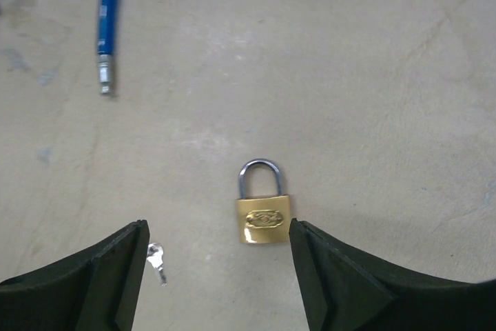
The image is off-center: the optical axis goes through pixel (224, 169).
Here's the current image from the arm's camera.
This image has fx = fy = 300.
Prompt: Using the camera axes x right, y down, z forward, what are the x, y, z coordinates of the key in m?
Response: -0.052, 0.078, 0.239

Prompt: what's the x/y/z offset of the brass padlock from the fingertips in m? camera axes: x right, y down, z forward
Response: 0.029, 0.004, 0.057

